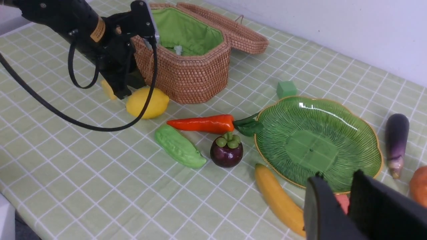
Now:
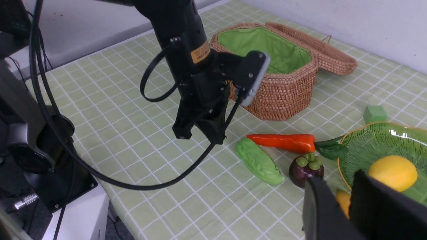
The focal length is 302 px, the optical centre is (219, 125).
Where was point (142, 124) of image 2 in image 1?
[47, 121]
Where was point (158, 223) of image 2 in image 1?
[75, 226]
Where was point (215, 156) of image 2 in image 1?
[134, 147]
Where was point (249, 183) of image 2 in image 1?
[172, 170]
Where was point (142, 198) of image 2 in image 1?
[54, 202]
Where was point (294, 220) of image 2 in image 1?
[219, 199]
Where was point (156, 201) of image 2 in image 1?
[71, 204]
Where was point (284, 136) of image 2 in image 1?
[203, 118]
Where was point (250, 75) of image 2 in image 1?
moved
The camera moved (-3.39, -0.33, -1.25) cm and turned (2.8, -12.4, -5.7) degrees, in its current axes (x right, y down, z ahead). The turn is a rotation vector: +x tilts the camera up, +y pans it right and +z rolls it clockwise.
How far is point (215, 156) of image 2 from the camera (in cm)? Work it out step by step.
Same point in image 1: (134, 147)
Lens distortion: small
Corrected for the turn = (134, 147) rotated by (-2.8, 12.4, 5.7) degrees = (199, 156)
Shift in x = 199 − 215 = -16 px
Pixels from centre = 199 − 219 = -20 px
Depth = (focal length × move right − pixels from centre × move ahead) ÷ shift = (302 × (-3.39) − (-20) × (-1.25)) ÷ (-16) = (-1023.78 − 25) ÷ (-16) = -1048.78 ÷ (-16) = 65.5 cm
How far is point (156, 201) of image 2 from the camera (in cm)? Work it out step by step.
Same point in image 1: (71, 204)
Lens distortion: small
Corrected for the turn = (71, 204) rotated by (-2.8, 12.4, 5.7) degrees = (137, 202)
Shift in x = 137 − 156 = -19 px
Pixels from centre = 137 − 219 = -82 px
Depth = (focal length × move right − pixels from centre × move ahead) ÷ shift = (302 × (-3.39) − (-82) × (-1.25)) ÷ (-19) = (-1023.78 − 102.5) ÷ (-19) = -1126.28 ÷ (-19) = 59.3 cm
